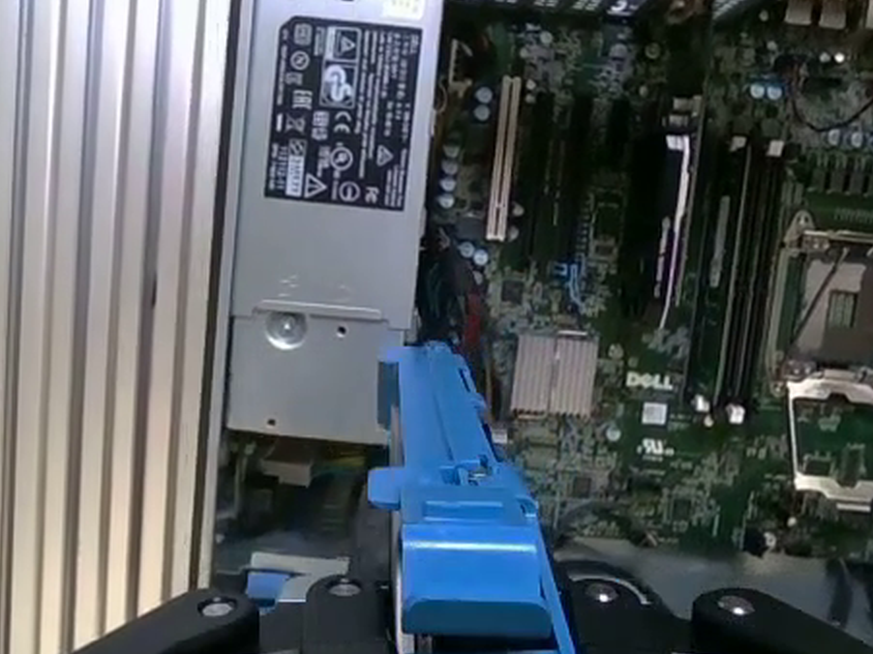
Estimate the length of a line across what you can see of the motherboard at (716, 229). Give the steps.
True size ≈ 29.3 cm
Edge pixels: (695, 547), (730, 26)
Size in pixels = √((730 - 695)² + (547 - 26)²) = 522 px
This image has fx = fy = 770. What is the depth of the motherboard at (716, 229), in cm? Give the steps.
Depth = focal length · true size / size in pixels = 770 · 29.3 / 522 = 43.2 cm
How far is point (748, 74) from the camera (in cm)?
41.3
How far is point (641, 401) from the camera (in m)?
0.43
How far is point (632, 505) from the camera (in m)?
0.44
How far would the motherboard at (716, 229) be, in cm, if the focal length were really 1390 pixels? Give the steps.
Depth = focal length · true size / size in pixels = 1390 · 29.3 / 522 = 78.0 cm
